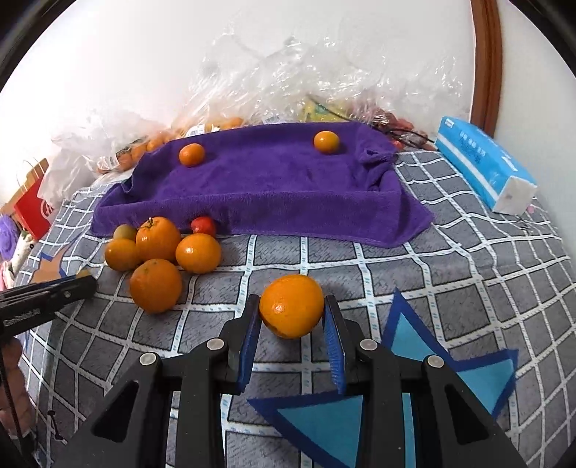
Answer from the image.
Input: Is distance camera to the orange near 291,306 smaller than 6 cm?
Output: no
